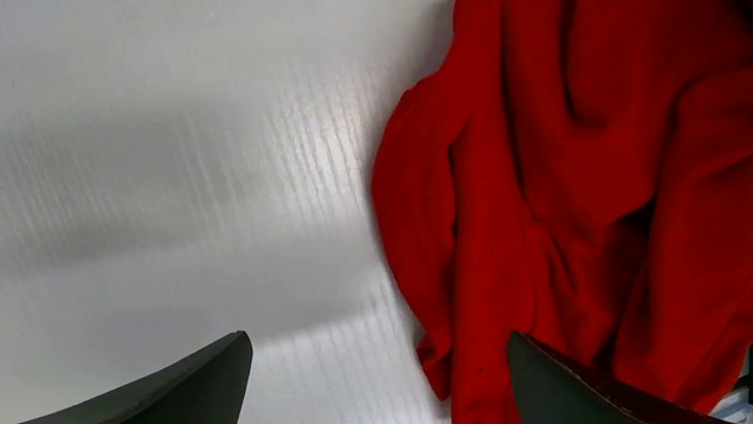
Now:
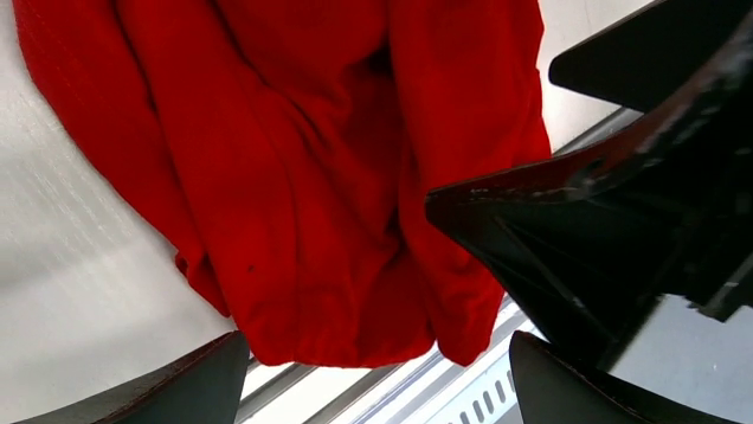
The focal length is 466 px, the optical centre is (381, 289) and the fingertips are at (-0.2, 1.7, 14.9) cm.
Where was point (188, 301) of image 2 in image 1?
[413, 377]
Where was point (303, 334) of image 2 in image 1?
out of view
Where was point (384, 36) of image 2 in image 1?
[651, 198]
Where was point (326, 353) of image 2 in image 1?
out of view
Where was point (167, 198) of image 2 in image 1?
[436, 299]
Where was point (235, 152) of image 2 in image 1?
[501, 274]
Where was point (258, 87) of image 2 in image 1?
[530, 221]
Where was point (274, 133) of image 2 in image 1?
[532, 262]
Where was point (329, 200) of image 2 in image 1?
[556, 325]
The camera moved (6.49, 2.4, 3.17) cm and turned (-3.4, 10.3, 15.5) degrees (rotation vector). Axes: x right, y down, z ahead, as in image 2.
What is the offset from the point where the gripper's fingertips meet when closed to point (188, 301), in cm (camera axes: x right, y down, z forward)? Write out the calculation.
Match in image 1: (413, 377)
Lens distortion: small
Without the rotation = (413, 377) rotated by (3.4, -10.3, -15.5) degrees = (349, 349)
Disparity in x = 349 − 188 = 161 px
Pixels from centre = 349 − 381 = -32 px
Depth = (focal length × move right − pixels from centre × move ahead) / disparity = (466 × 6.49 − (-32) × 3.17) / 161 = (3024.34 − (-101.44)) / 161 = 3125.78 / 161 = 19.4 cm
Right of the camera = (x − centre x) × depth / focal length = (188 − 381) × 19.4 / 466 = -8.0 cm
Down from the camera = (y − centre y) × depth / focal length = (301 − 289) × 19.4 / 466 = 0.5 cm
From the fingertips = (right, down, depth) − fingertips = (-8.0, 0.5, 19.4) − (-0.2, 1.7, 14.9) = (-7.8, -1.2, 4.5) cm
Would closing now pinch that exact spot? no
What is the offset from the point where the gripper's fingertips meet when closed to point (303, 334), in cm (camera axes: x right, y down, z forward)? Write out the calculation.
Match in image 1: out of view, so can't triangulate
Estimated depth ≈ 19.7 cm
Right of the camera = (x − centre x) × depth / focal length = (303 − 381) × 19.7 / 466 = -3.3 cm
Down from the camera = (y − centre y) × depth / focal length = (334 − 289) × 19.7 / 466 = 1.9 cm
From the fingertips = (right, down, depth) − fingertips = (-3.3, 1.9, 19.7) − (-0.2, 1.7, 14.9) = (-3.1, 0.2, 4.8) cm
Would closing now pinch that exact spot? no
